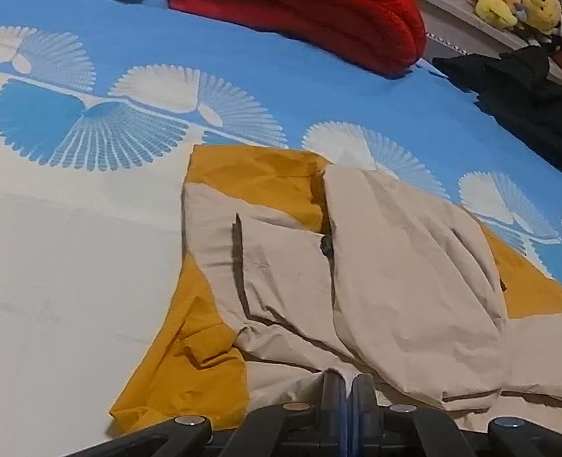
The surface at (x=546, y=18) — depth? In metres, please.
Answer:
About 1.485 metres.
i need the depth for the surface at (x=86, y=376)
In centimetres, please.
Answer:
About 37.1 centimetres.
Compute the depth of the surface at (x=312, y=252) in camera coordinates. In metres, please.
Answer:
About 0.533 metres.
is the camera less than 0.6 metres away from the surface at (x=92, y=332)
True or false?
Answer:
True.
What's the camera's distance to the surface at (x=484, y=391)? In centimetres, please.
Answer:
About 44.2 centimetres.
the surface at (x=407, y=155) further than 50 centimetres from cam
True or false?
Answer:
True.
